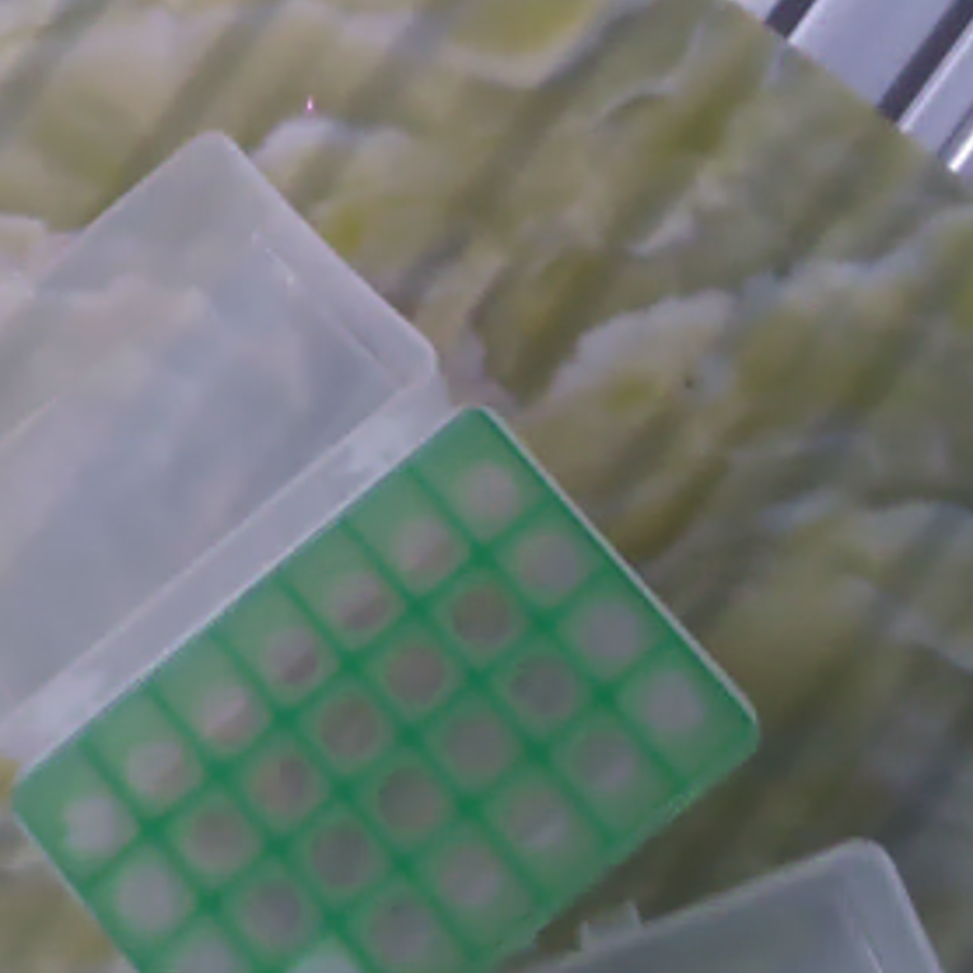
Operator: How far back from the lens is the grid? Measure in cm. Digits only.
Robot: 30.6
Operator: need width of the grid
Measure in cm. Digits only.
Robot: 8.6
